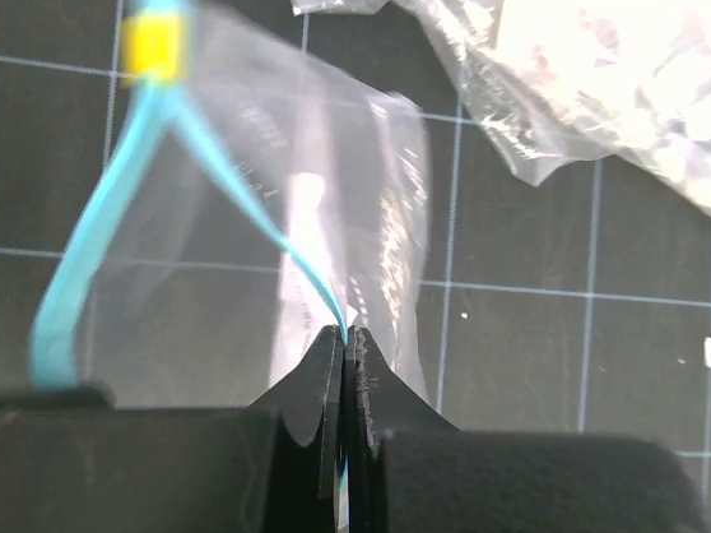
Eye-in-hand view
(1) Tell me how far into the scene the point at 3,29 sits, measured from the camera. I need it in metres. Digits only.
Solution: 0.281
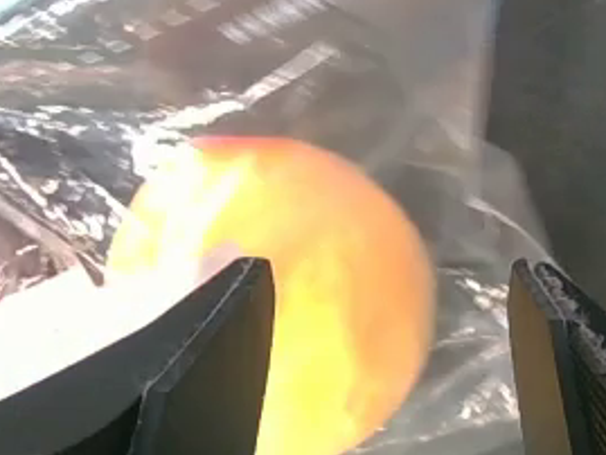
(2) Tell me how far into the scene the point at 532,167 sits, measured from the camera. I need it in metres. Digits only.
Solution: 0.234
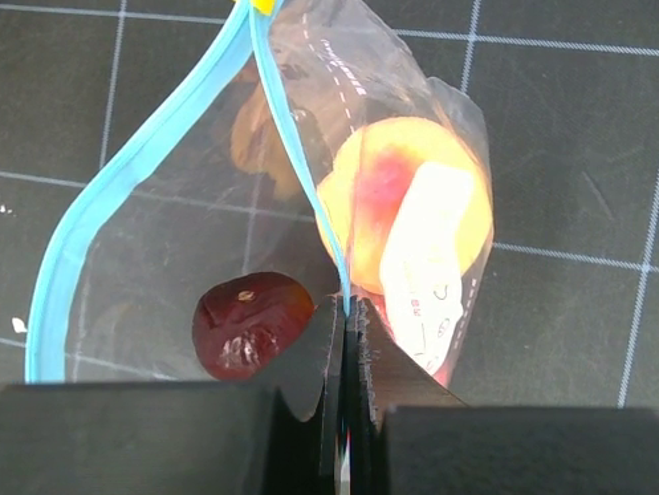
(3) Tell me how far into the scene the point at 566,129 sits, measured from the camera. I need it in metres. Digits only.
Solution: 0.262
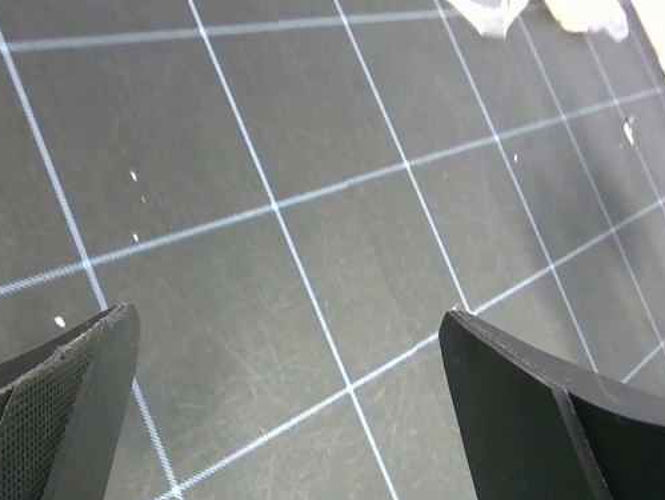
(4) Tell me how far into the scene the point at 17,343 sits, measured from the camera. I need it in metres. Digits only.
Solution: 0.205
